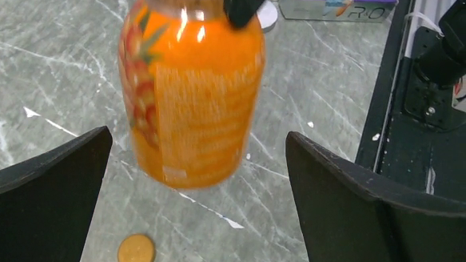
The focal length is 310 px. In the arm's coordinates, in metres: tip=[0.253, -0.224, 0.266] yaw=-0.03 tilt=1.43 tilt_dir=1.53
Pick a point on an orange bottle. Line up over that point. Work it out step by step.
Orange bottle: at (191, 70)
Spot straight below the gripper: (196, 137)
Error right in the picture ~ -0.004 m
Error up in the picture ~ 0.002 m
Picture right, in the arm's axes = (cos(yaw), sin(yaw)) = (cos(-0.03), sin(-0.03)) = (1.000, -0.030)
Picture up, in the arm's axes = (-sin(yaw), cos(yaw)) = (0.030, 1.000)
Move = error right * picture right + error up * picture up = -0.004 * (1.000, -0.030) + 0.002 * (0.030, 1.000) = (-0.004, 0.002) m
Target = tip + move = (0.253, -0.224) + (-0.004, 0.002) = (0.249, -0.222) m
Distance to move = sqrt((-0.004)**2 + 0.002**2) = 0.004 m
Already lined up (within 0.02 m)? 0.004 < 0.02, so yes
